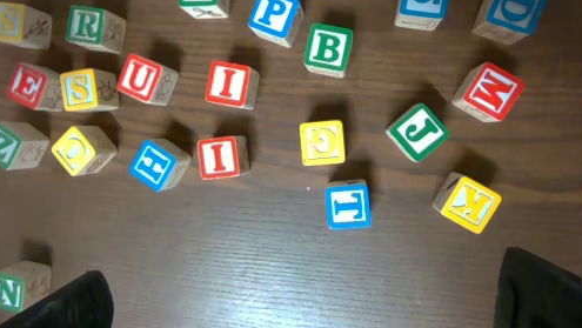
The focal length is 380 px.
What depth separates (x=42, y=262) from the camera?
348 millimetres

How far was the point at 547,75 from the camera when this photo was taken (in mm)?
271

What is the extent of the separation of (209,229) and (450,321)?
20.3 centimetres

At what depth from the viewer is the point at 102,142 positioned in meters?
0.316

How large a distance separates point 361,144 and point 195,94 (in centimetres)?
14.1

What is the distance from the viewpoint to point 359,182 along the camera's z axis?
0.273m

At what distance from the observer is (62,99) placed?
0.326 m

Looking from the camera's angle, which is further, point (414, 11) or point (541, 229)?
point (541, 229)

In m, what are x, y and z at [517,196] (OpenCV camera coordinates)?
(0.168, 0.024, 0.280)

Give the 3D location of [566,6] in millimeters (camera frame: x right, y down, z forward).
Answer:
(196, -112, 265)

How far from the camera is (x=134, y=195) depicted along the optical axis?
32.9cm

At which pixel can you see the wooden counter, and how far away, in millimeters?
[273,283], 315 millimeters

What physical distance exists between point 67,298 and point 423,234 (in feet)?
0.857

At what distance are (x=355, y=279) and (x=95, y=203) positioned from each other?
0.232 m

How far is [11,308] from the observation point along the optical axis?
1.056ft

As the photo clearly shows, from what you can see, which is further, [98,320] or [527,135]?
[527,135]

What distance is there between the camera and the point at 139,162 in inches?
11.54

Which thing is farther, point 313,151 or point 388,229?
point 388,229
